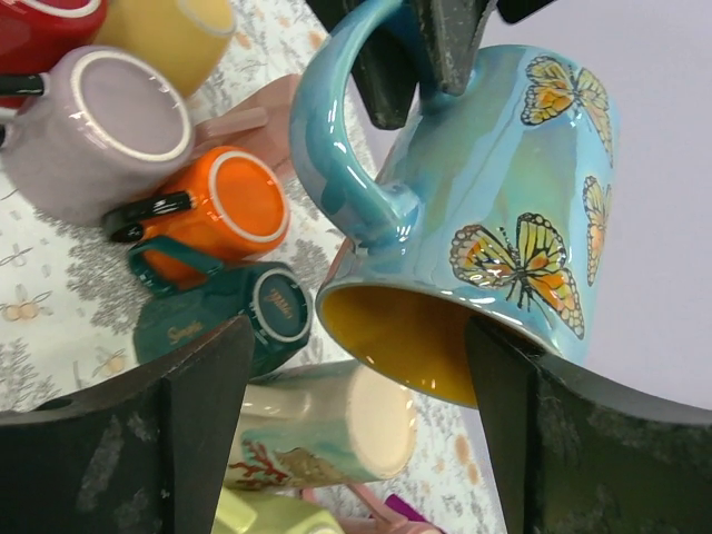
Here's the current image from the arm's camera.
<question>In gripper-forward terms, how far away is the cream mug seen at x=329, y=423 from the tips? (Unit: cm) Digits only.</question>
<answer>1.5</answer>
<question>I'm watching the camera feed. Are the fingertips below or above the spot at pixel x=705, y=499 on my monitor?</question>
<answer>above</answer>
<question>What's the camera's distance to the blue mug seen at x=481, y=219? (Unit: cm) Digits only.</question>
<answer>11.2</answer>
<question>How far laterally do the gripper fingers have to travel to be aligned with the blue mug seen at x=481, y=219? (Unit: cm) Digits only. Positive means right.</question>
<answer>3.3</answer>
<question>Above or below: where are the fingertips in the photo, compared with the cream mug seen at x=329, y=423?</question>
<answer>above</answer>
